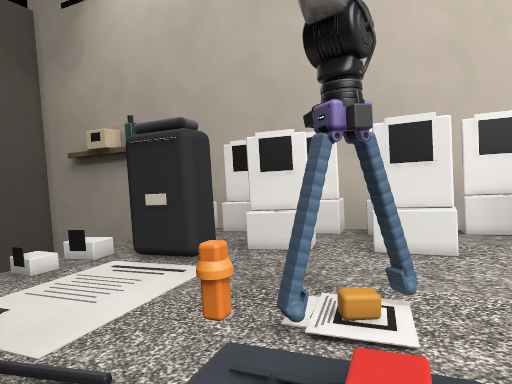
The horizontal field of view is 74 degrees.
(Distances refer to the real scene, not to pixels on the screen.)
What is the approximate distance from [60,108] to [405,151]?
2.68m

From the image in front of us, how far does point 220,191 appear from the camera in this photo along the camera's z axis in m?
2.16

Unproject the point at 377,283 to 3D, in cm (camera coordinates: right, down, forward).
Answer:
(25.4, 19.2, 71.0)

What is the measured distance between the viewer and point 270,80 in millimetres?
1979

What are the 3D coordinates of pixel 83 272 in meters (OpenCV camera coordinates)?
(-0.476, 0.222, 0.936)

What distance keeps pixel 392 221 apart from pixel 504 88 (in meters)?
1.44

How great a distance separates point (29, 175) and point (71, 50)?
40.29 inches

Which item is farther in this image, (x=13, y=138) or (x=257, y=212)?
(x=13, y=138)

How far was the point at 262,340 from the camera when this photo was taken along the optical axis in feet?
1.62

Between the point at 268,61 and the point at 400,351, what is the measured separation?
1818 millimetres

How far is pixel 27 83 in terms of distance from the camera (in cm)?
267.5

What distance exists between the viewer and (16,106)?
259.2 centimetres

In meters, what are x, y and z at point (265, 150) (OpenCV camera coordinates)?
(0.031, -0.135, 1.102)

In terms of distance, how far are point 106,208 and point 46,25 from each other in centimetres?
154.3

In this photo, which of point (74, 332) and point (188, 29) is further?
point (188, 29)

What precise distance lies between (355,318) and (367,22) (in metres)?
0.43

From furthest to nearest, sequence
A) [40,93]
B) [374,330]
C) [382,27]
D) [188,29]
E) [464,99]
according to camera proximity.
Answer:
[40,93] > [188,29] > [382,27] > [464,99] > [374,330]

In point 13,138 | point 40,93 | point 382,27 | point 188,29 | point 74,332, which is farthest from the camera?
point 40,93

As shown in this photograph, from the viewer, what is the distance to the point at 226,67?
82.14 inches

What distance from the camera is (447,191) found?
90.5cm

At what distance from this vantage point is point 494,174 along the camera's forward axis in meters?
1.12

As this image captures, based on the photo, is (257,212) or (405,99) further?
(405,99)

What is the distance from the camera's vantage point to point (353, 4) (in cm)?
47.3
